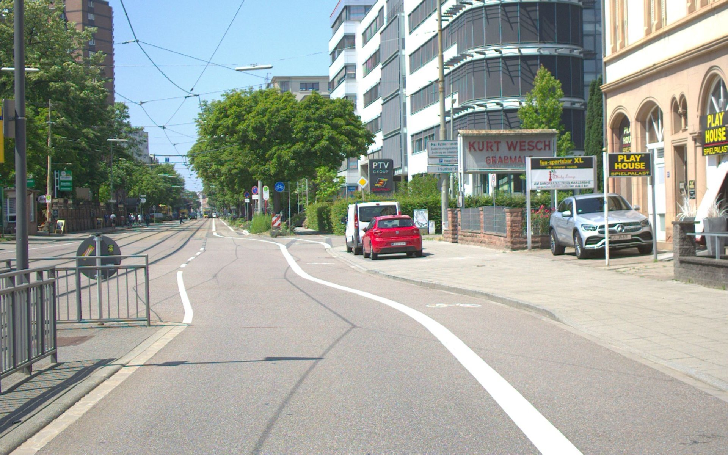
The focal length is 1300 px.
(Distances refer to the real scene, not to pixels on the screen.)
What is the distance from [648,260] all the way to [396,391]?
21.0m

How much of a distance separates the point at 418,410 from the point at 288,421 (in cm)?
110

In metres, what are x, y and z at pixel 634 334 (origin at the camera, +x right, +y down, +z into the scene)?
(3.36, 1.37, 15.95)

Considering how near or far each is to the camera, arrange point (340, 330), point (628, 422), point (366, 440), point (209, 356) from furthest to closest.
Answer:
point (340, 330) > point (209, 356) > point (628, 422) > point (366, 440)

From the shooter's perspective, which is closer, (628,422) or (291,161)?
(628,422)

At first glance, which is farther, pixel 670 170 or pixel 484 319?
pixel 670 170

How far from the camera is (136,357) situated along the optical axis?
43.8ft

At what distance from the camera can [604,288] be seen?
22948 mm

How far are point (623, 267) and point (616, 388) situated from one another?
17.9m

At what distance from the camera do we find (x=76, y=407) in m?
9.83

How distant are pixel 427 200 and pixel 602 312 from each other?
5243 centimetres

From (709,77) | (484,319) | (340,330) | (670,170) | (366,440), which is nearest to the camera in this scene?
(366,440)

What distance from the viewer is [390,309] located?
2044 centimetres

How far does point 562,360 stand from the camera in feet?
43.7

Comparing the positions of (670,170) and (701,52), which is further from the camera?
(670,170)

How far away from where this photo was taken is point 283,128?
79.7m

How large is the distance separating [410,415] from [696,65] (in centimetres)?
2455

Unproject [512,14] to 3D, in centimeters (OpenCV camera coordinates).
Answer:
(884, -1209, 7604)

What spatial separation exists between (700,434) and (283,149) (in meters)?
71.5

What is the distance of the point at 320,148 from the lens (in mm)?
79468

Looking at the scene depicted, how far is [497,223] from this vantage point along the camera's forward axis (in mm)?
45930

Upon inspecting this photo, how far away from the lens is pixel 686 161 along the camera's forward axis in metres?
33.5

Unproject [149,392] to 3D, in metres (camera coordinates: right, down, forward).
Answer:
(-1.76, 1.40, 10.78)
